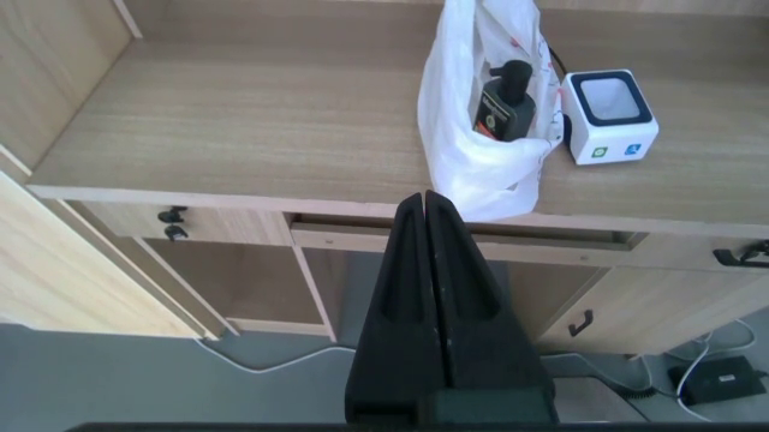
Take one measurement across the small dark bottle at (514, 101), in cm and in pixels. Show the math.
Physical size ~ 6.4 cm
Endpoints: (481, 93), (535, 106)
Apparent size = sqrt((535 - 481)**2 + (106 - 93)**2) = 56 px
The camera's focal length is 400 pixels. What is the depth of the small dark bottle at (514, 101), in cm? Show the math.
Distance from the camera = focal length * physical size / apparent size = 400 * 6.4 / 56 = 45.7 cm
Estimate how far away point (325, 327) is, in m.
1.040
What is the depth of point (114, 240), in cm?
67.3
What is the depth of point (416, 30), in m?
0.718
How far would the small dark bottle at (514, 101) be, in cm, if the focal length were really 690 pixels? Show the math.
Distance from the camera = focal length * physical size / apparent size = 690 * 6.4 / 56 = 78.9 cm
